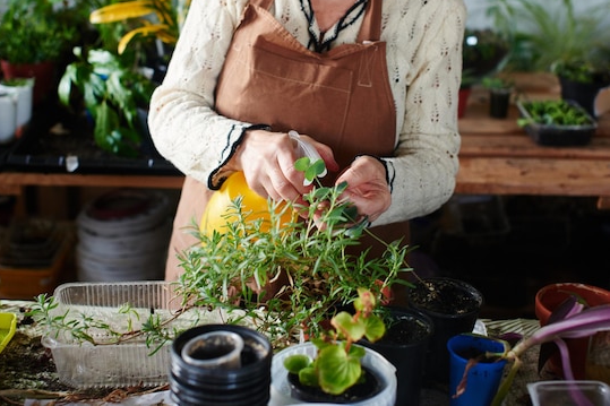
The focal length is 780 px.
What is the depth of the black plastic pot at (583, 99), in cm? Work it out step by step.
Edges: (558, 76), (595, 117)
Real size ≈ 20.0 cm
Apparent size = sqrt((595 - 558)^2 + (117 - 76)^2) = 55 px
Distance = focal length * real size / apparent size = 780 * 20.0 / 55 = 283.6 cm
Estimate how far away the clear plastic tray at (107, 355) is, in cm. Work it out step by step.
Edges: (42, 343), (169, 343)
Real size ≈ 20.0 cm
Apparent size = 169 - 42 = 127 px
Distance = focal length * real size / apparent size = 780 * 20.0 / 127 = 122.8 cm
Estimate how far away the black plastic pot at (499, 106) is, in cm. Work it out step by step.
Edges: (499, 90), (499, 119)
Real size ≈ 10.4 cm
Apparent size = 119 - 90 = 29 px
Distance = focal length * real size / apparent size = 780 * 10.4 / 29 = 279.7 cm
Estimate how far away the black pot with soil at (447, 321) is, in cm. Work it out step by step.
Edges: (445, 277), (445, 384)
Real size ≈ 17.3 cm
Apparent size = 384 - 277 = 107 px
Distance = focal length * real size / apparent size = 780 * 17.3 / 107 = 126.1 cm
